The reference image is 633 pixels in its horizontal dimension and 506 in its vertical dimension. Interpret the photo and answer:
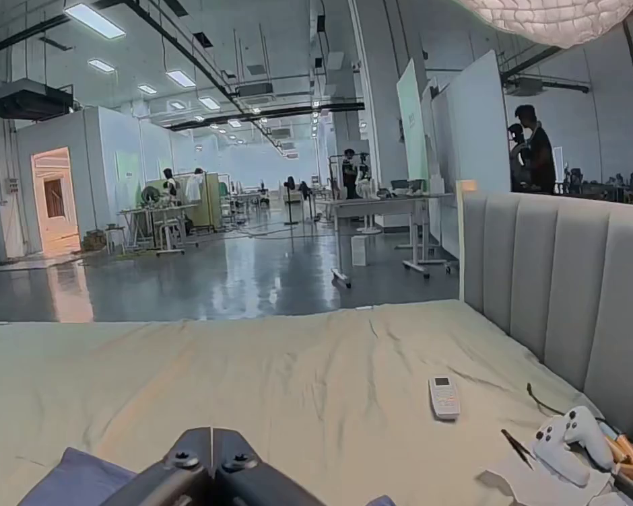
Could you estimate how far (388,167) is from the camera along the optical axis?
5973mm

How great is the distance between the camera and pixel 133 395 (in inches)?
27.76

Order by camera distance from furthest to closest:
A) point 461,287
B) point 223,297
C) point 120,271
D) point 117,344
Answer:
point 120,271
point 223,297
point 461,287
point 117,344

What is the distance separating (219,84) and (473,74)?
580.6 centimetres

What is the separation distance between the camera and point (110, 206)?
21.078 feet

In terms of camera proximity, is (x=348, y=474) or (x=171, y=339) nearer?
(x=348, y=474)

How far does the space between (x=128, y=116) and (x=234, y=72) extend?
2.471 meters

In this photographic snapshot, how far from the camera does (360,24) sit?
567.0 cm

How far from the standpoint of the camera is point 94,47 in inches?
237.64

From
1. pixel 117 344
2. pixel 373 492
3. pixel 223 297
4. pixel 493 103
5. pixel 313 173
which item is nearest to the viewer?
pixel 373 492

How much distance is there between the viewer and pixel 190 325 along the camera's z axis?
1151 millimetres

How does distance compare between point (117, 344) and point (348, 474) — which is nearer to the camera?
point (348, 474)

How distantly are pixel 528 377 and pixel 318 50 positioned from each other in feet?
25.465

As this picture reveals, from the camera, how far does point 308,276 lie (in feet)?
12.601

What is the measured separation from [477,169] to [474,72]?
80.3 centimetres

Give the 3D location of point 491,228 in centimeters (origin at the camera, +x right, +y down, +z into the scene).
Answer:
(48.9, -6.9, 100.8)

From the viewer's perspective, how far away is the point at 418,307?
1.224 m

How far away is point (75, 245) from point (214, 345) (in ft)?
23.321

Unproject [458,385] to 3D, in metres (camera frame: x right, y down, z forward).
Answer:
(0.300, 0.259, 0.733)

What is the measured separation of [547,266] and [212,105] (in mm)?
7653

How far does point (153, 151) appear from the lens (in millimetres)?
7161

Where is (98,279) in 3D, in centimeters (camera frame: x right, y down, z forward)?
(-271.5, 32.7, 424.8)
